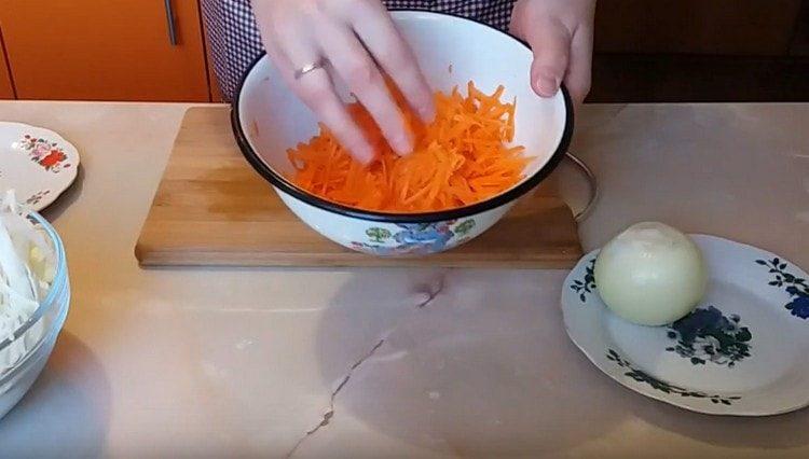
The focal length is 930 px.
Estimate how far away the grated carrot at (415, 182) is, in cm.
78.0
